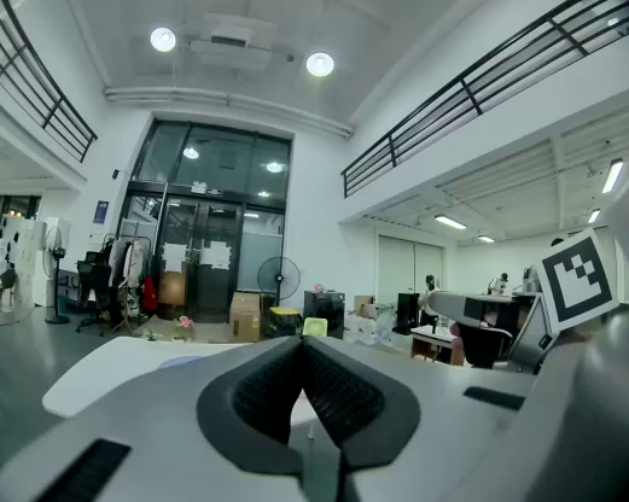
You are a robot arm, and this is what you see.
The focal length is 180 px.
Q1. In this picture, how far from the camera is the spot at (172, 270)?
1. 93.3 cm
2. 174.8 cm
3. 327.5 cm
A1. 3

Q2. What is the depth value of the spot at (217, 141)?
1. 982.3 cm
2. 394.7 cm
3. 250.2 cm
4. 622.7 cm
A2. 2

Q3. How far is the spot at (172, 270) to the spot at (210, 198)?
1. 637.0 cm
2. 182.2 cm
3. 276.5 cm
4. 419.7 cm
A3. 2

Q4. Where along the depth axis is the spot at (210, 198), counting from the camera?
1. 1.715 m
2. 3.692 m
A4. 2

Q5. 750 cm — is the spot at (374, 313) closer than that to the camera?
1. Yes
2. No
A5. 1

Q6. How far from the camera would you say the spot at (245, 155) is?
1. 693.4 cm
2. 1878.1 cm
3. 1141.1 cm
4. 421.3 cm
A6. 4

